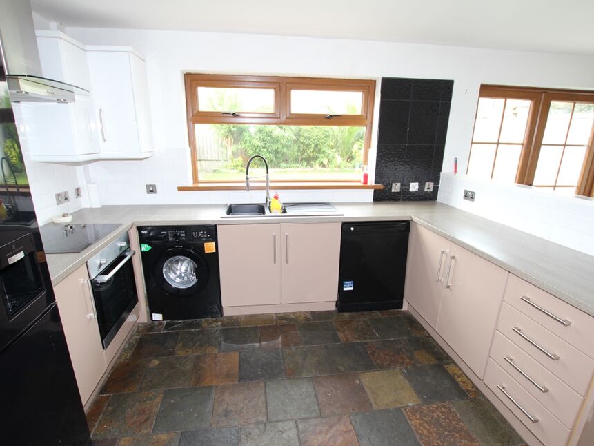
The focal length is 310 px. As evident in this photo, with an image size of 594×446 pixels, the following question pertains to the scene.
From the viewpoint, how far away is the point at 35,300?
105 cm

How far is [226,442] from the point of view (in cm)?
152

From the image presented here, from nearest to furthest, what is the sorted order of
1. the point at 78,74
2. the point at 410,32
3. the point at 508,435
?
the point at 508,435, the point at 78,74, the point at 410,32

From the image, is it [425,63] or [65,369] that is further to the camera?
[425,63]

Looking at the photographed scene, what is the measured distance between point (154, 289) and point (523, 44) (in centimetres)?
367

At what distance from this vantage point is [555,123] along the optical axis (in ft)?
10.6

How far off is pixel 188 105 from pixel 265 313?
1917 millimetres

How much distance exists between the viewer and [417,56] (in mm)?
2741

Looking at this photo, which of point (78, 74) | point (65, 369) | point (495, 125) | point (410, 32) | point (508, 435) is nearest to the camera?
point (65, 369)

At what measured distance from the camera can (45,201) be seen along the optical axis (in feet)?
6.88

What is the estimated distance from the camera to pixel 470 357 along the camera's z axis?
6.12 ft

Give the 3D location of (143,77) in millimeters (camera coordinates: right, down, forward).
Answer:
(-1221, -1155, 2408)

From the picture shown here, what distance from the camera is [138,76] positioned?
89.9 inches

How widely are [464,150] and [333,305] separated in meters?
1.99

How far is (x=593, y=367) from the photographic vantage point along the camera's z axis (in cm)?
119

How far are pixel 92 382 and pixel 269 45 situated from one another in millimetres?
2663

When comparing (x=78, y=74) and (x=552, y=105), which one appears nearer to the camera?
(x=78, y=74)

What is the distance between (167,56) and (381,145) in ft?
6.53

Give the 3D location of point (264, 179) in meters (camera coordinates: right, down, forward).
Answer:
(-0.31, -0.41, 2.89)

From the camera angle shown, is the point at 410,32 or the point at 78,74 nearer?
the point at 78,74

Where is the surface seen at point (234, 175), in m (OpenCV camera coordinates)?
(-0.60, -0.45, 2.91)

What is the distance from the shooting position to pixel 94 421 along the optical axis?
1.61m

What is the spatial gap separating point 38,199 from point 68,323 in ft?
3.57
